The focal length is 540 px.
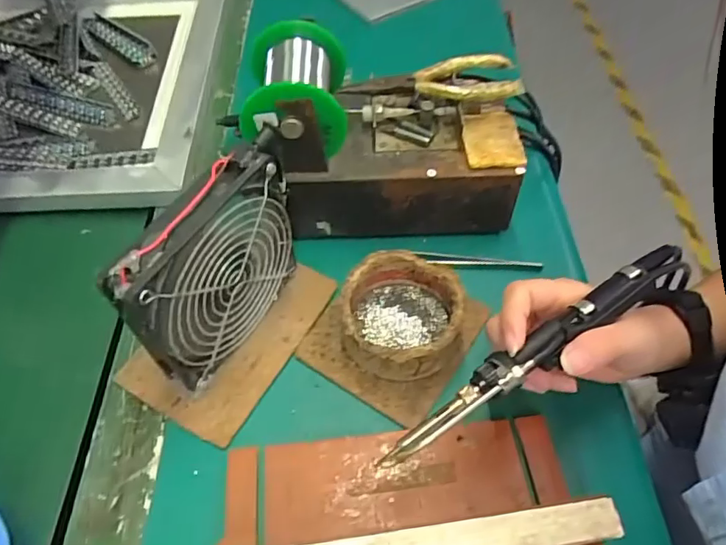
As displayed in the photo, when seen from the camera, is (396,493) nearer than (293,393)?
Yes

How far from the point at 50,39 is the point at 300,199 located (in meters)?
0.409

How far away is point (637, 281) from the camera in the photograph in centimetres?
30.7

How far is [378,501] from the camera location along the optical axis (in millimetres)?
314

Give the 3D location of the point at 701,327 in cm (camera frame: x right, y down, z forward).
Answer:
(22.0, 3.6, 34.8)

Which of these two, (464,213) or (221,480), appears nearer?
(221,480)

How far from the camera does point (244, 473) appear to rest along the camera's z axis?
326 millimetres

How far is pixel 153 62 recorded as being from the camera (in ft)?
1.928

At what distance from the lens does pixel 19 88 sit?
21.15 inches

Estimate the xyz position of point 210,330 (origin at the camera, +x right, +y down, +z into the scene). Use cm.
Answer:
(-9.5, 3.6, 33.6)

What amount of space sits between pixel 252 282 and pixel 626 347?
0.751ft

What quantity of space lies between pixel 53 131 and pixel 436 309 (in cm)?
41.1

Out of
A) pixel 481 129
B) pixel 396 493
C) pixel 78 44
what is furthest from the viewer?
pixel 78 44

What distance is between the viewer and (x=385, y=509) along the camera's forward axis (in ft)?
1.021

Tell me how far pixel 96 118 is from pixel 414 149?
1.093ft

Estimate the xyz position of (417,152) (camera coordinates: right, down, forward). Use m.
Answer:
(0.040, -0.089, 0.395)

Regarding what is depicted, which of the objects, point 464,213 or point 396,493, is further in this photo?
point 464,213

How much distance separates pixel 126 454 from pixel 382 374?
172mm

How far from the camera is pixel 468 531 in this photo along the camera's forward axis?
27.5 centimetres

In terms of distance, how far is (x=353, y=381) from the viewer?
0.363 m

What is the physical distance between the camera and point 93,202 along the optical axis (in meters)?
0.458

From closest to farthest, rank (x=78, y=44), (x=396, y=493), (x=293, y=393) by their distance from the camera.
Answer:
(x=396, y=493)
(x=293, y=393)
(x=78, y=44)

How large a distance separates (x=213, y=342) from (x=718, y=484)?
30.3 centimetres
